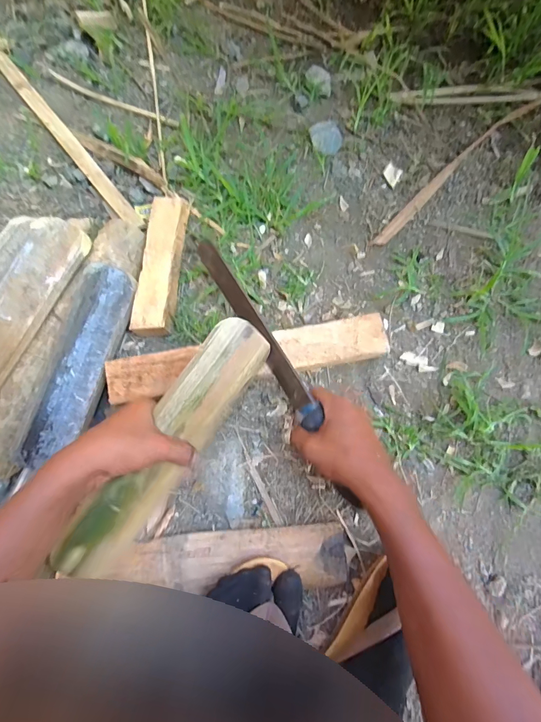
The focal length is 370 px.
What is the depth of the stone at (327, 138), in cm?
54.4
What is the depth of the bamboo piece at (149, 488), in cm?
40.0
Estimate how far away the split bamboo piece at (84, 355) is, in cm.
45.1
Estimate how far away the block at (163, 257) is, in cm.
48.9
